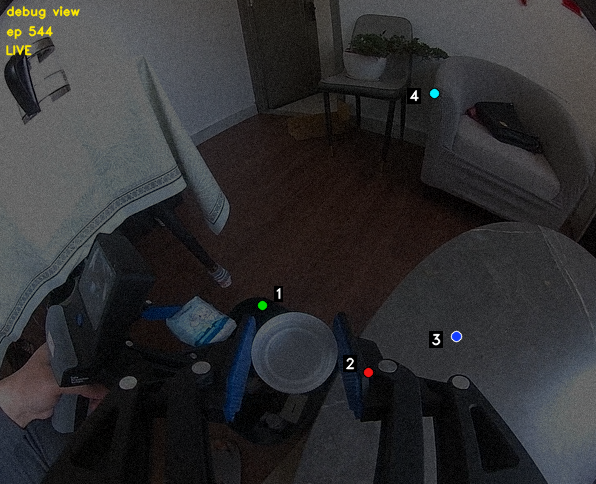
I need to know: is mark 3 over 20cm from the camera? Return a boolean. false
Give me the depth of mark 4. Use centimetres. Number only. 65.4
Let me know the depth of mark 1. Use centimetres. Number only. 45.3
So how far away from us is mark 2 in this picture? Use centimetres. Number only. 7.3
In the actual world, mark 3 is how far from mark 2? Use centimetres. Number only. 11.2
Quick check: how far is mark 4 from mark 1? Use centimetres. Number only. 84.3
